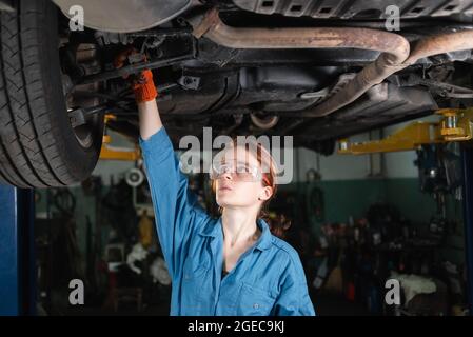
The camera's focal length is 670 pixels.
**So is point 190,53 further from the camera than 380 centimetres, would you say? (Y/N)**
N

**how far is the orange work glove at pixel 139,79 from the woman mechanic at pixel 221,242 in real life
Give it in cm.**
58.6 centimetres

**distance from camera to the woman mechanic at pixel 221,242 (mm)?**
2023 millimetres

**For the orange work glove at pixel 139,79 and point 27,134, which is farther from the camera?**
the orange work glove at pixel 139,79

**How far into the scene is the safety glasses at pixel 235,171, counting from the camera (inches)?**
80.1 inches

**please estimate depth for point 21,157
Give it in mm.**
1893 millimetres

